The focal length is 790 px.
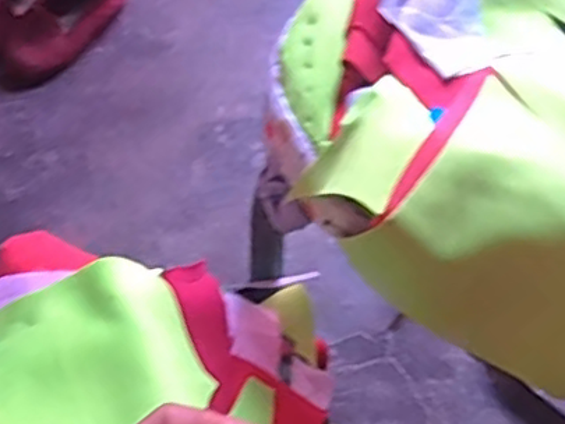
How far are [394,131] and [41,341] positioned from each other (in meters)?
0.256

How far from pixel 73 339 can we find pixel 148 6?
0.734m

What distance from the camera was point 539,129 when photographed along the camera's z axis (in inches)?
17.69

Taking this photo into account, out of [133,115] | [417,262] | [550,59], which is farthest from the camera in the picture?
[133,115]

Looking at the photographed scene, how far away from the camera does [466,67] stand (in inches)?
19.01

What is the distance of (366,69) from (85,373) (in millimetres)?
252

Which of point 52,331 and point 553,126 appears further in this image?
point 52,331

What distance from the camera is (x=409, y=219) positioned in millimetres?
422

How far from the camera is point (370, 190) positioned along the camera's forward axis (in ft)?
1.410

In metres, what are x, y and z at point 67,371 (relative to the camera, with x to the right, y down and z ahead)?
(-0.130, 0.097, 0.471)

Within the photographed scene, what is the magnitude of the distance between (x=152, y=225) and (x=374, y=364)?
0.308m

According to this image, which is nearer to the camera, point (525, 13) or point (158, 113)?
point (525, 13)

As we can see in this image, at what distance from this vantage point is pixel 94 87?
104.6cm

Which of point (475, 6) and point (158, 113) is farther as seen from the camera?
point (158, 113)

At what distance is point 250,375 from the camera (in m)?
0.498

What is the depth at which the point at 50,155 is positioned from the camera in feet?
3.231

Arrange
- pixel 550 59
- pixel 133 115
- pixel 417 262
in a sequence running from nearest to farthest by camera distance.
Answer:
pixel 417 262, pixel 550 59, pixel 133 115

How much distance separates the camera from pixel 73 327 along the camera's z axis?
0.497 metres

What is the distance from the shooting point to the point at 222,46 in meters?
1.073

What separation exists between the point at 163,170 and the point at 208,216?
0.302 feet

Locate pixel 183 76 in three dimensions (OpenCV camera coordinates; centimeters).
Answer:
(-13.3, -18.2, 104.9)

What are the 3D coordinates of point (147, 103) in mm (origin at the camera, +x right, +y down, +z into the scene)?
(-178, -142, 1028)

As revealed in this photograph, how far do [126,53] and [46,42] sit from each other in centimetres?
10.8
